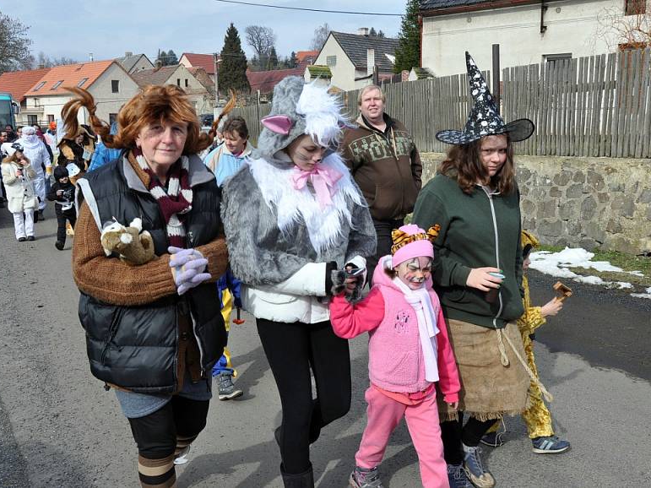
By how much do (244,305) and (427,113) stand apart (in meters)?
9.20

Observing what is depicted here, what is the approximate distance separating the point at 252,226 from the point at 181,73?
74.3 meters

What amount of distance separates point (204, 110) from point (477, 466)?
154 feet

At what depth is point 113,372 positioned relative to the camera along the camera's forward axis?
2.51 metres

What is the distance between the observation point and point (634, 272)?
23.3 feet

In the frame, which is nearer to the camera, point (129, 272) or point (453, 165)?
point (129, 272)

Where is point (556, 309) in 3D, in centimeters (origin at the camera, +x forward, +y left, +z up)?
(328, -121, -34)

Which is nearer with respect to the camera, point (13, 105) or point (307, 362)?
point (307, 362)

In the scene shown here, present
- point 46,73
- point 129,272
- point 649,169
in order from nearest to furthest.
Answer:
1. point 129,272
2. point 649,169
3. point 46,73

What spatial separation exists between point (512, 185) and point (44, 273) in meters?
7.16

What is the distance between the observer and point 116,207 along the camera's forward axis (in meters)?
2.47

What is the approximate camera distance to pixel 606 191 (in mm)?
8027

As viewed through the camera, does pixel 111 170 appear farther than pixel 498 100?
No

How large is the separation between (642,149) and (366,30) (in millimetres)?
55616

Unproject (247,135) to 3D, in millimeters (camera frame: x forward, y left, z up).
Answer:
(5244, 651, 909)

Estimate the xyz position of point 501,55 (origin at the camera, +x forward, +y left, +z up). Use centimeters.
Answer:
(1968, -553, 594)

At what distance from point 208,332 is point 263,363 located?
8.45 feet

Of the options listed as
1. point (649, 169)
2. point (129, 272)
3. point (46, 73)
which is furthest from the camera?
point (46, 73)

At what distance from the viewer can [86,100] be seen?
266 cm

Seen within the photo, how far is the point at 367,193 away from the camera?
5143 mm

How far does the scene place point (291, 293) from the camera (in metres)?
2.75

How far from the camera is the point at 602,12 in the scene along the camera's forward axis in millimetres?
17615

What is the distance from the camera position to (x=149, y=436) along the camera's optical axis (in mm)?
2620
